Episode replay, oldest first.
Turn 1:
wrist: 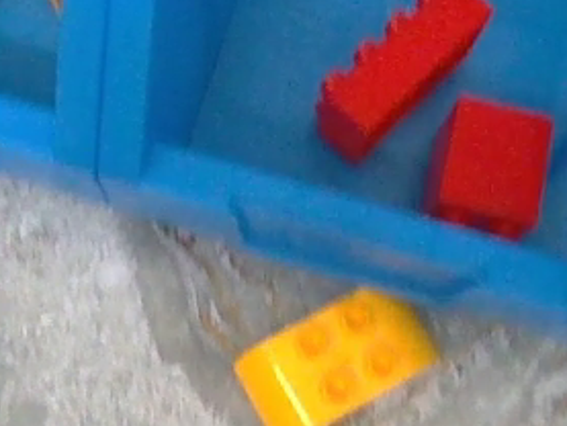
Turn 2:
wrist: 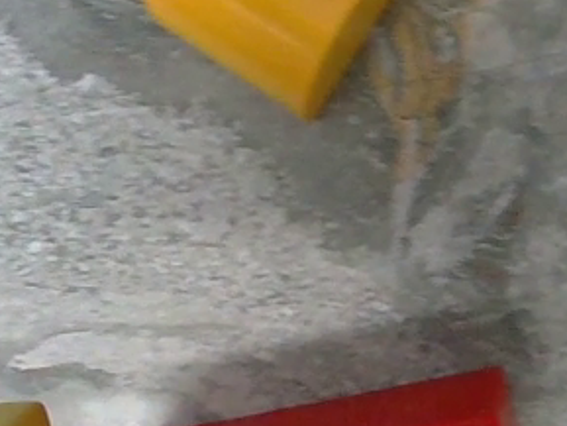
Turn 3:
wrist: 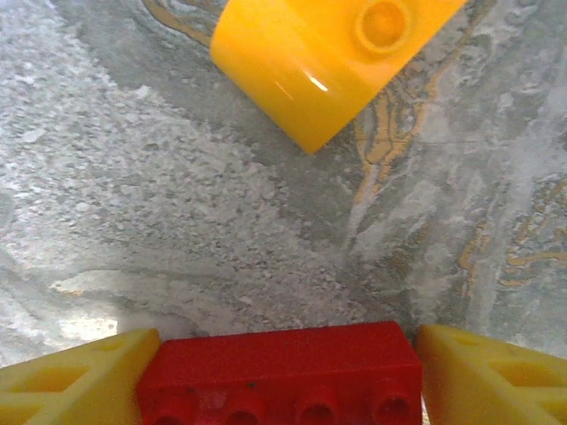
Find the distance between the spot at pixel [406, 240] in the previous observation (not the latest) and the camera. 125 mm.
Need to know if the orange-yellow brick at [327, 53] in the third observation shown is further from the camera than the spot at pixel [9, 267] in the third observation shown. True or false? False.
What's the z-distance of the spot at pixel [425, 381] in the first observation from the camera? 269 mm.
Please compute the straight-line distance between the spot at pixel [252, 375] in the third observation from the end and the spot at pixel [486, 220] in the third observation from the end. 89 mm.
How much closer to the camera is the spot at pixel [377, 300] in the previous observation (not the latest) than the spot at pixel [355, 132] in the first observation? 137 mm.
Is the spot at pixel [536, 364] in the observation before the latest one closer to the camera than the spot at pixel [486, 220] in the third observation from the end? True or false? True.
